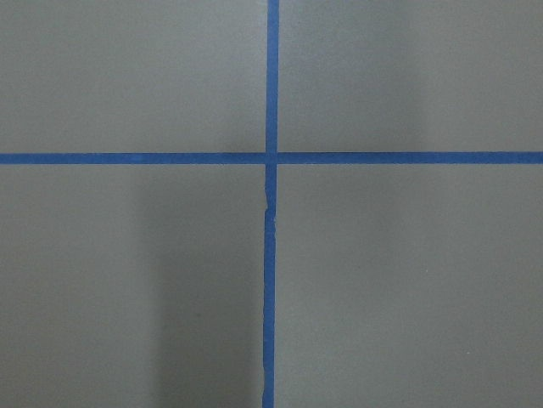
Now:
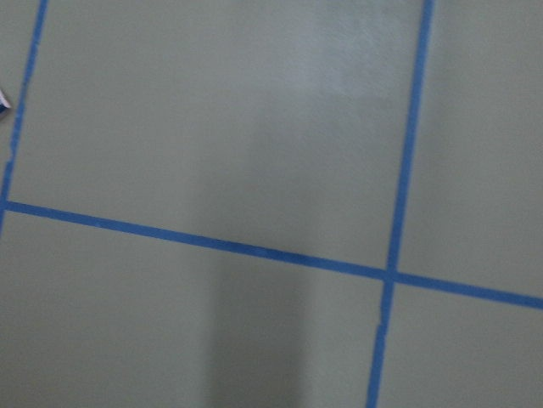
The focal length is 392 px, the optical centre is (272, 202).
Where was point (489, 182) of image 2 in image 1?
[359, 41]
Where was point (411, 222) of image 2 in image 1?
[286, 98]
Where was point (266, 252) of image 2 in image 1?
[143, 156]
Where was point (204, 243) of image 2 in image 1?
[77, 160]
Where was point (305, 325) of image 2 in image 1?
[195, 224]
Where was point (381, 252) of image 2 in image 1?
[260, 135]
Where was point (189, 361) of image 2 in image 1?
[83, 285]
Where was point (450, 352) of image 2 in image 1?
[343, 223]
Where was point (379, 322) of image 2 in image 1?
[269, 207]
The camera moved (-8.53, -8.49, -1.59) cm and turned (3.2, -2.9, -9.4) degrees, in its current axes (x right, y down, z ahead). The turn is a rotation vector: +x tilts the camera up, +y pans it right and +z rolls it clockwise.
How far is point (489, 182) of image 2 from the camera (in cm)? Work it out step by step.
Match in image 1: (359, 41)
Lens distortion: small
Without the rotation = (359, 41) rotated by (-3.2, 2.9, 9.4) degrees = (401, 82)
Disparity in y = 82 - 182 = -100 px
Pixels from centre = 82 - 202 = -120 px
Depth = (focal length * move down - pixels from centre * move ahead) / disparity = (392 * (-8.49) - (-120) * (-1.59)) / (-100) = (-3328.08 - 190.8) / (-100) = -3518.88 / (-100) = 35.2 cm
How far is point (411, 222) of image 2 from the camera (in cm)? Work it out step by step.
Match in image 1: (286, 98)
Lens distortion: small
Without the rotation = (286, 98) rotated by (-3.2, 2.9, 9.4) degrees = (320, 126)
Disparity in y = 126 - 222 = -96 px
Pixels from centre = 126 - 202 = -76 px
Depth = (focal length * move down - pixels from centre * move ahead) / disparity = (392 * (-8.49) - (-76) * (-1.59)) / (-96) = (-3328.08 - 120.84) / (-96) = -3448.92 / (-96) = 35.9 cm
